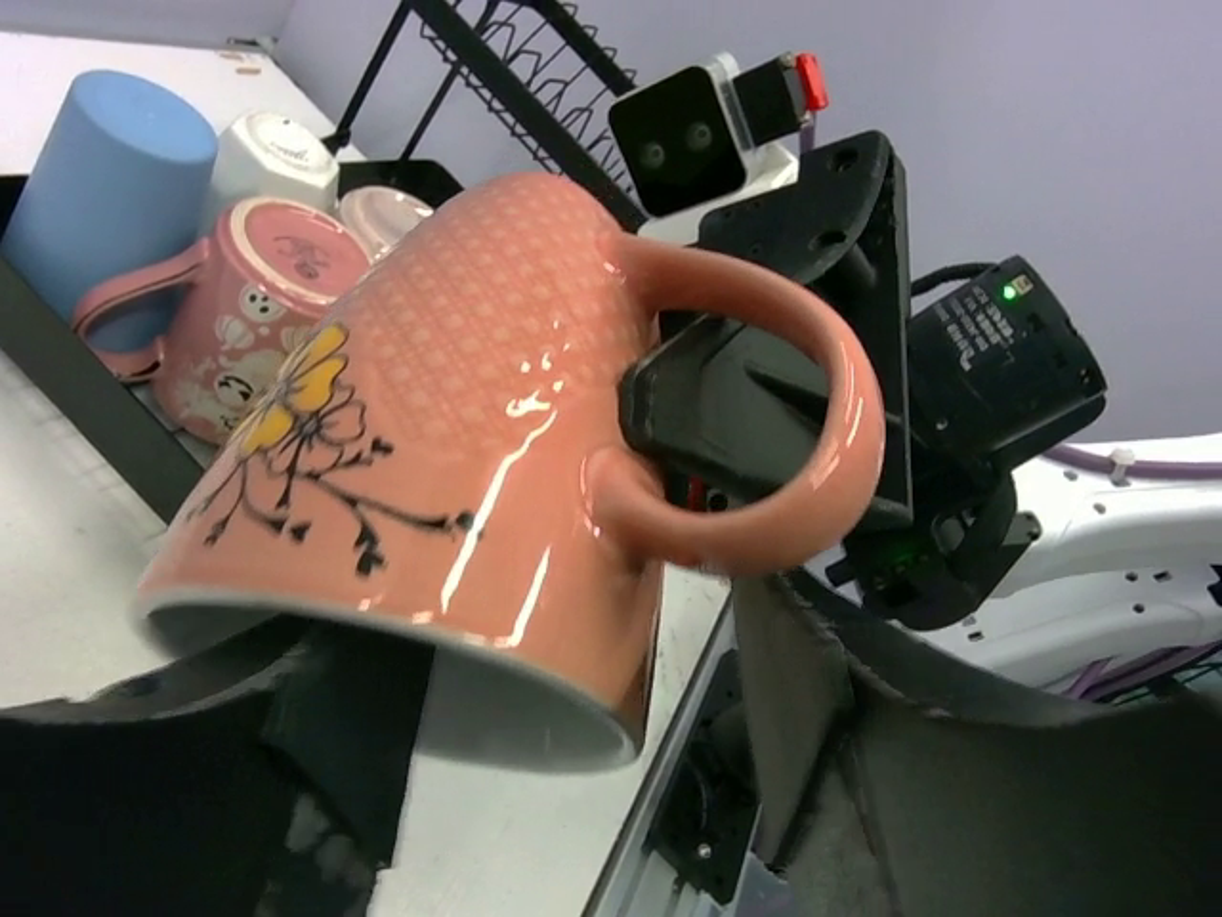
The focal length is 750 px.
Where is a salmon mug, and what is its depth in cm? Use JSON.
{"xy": [430, 482], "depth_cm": 9.9}
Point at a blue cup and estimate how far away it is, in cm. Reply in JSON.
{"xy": [117, 190], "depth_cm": 34.0}
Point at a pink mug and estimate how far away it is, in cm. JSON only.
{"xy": [273, 262], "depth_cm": 36.0}
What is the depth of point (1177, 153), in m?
0.555
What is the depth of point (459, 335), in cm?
11.2
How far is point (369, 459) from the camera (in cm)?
10.0
